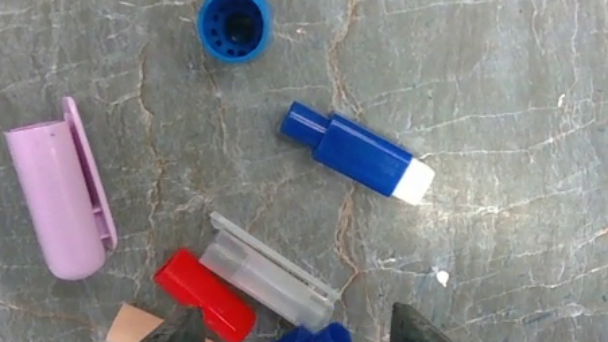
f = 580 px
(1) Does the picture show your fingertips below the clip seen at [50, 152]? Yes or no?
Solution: yes
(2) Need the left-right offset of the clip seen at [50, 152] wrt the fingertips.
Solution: left by 0.059 metres
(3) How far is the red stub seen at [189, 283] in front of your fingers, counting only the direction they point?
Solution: 0.015 metres
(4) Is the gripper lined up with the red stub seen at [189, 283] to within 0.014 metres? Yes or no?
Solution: no
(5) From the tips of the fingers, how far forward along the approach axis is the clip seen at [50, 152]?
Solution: 0.026 metres
